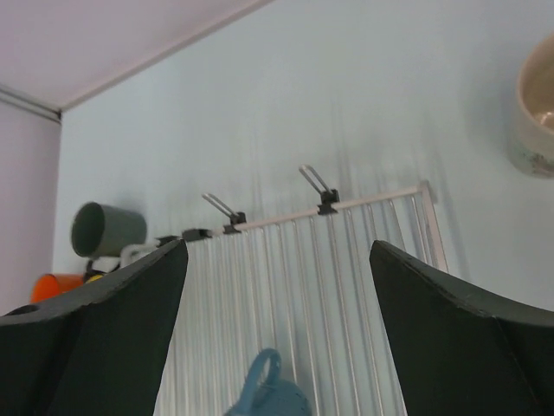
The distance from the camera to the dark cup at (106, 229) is 52.3 centimeters.
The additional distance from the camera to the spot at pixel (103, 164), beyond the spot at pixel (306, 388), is 27.4 centimeters.
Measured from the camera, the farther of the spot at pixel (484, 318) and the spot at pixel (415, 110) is the spot at pixel (415, 110).
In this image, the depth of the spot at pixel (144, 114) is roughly 66.0 centimeters.
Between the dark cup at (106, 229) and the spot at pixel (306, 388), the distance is 37.4 centimeters.
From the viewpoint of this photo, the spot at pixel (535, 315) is 7.0 centimeters away.
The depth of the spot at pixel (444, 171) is 38.7 centimeters.
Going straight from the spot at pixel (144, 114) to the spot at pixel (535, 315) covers 70.3 centimeters.
